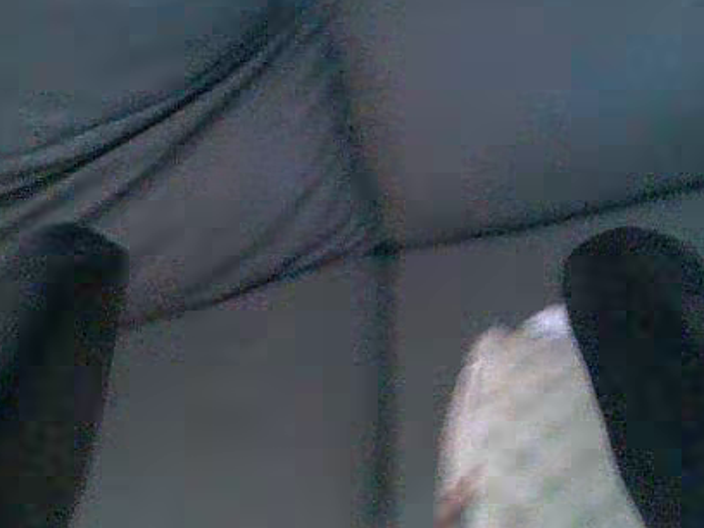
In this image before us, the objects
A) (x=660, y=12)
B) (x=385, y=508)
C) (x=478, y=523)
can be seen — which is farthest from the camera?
(x=660, y=12)

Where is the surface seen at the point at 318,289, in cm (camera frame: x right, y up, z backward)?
(-2.8, -2.0, -56.6)

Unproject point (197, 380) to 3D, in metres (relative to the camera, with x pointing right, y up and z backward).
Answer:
(-0.115, -0.086, -0.518)

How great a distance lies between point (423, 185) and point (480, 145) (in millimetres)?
55

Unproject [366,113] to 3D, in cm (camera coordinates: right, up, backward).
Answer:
(1.1, 12.4, -56.8)

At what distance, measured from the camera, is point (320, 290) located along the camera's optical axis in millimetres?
563

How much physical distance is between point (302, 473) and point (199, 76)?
31.4 centimetres

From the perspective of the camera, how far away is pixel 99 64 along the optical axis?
0.52 meters

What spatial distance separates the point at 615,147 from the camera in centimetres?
51.0

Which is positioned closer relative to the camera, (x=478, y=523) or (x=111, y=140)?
(x=478, y=523)

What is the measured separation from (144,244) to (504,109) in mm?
305

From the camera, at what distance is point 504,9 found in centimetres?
51.5

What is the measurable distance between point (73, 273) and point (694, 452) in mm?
71

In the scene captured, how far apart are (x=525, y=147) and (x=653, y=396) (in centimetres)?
46.6

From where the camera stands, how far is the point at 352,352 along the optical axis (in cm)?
49.9

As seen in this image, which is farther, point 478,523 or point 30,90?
point 30,90

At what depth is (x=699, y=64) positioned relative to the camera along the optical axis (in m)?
0.49

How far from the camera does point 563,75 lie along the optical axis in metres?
0.51

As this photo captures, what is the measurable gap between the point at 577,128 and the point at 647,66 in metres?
0.06

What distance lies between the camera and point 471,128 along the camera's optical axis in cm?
53.6

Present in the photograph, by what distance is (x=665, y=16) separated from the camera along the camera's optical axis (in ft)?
1.60

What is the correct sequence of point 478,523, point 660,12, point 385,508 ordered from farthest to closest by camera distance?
1. point 660,12
2. point 385,508
3. point 478,523
